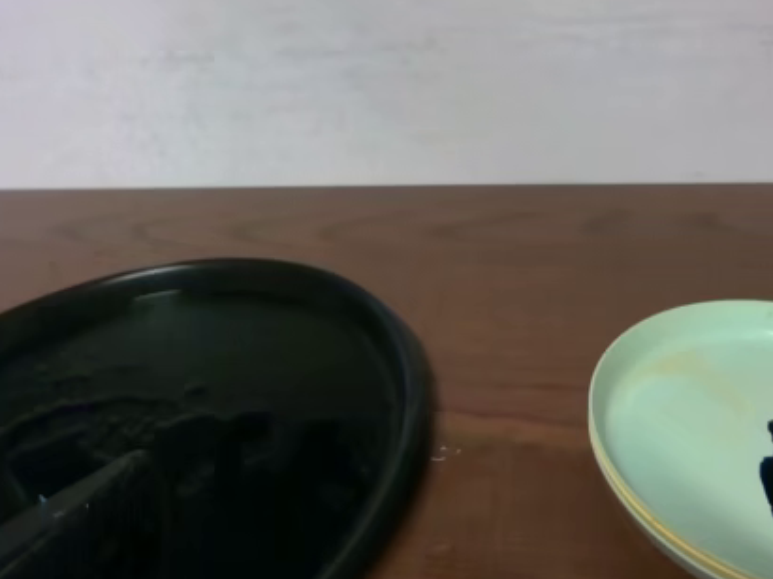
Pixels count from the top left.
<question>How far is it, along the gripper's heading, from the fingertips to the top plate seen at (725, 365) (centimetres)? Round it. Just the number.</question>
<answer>23</answer>
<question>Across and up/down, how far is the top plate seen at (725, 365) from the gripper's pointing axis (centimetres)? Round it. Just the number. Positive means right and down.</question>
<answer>16, 13</answer>
